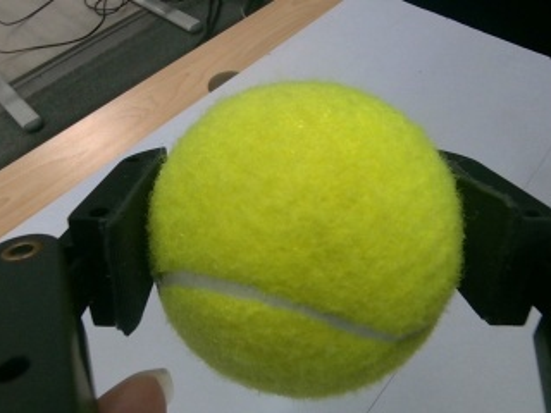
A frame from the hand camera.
1. Which one is deeper in the image, the surface at x=190, y=24 or the surface at x=340, y=131?
the surface at x=190, y=24
2. How much distance separates the camera from the ball located at x=305, y=236? No need to be exact.
6 cm
3. Quick check: how far is the ball located at x=305, y=236 from the surface at x=190, y=24? No need to be exact.
182 cm
4. Camera-to-surface at x=191, y=267 range? No need to be exact.
7 cm
5. In terms of distance from the camera, does the surface at x=372, y=47 exceed the surface at x=12, y=207?
yes
